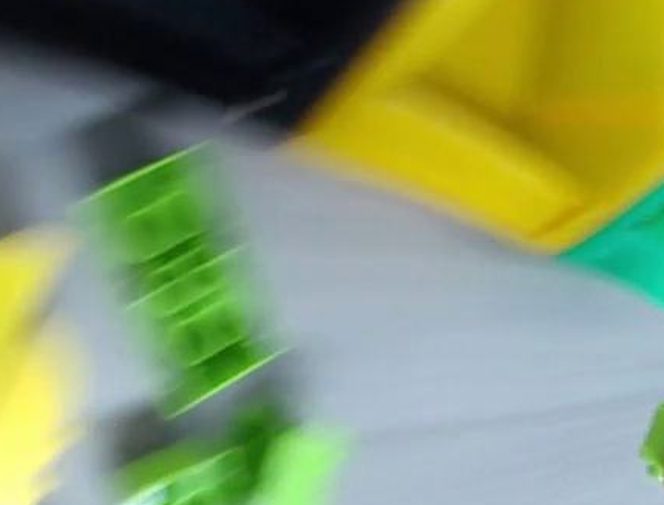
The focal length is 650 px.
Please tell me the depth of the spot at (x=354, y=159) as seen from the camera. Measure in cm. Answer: 17.9 cm
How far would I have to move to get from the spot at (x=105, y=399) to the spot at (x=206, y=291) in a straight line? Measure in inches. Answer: 1.8 in
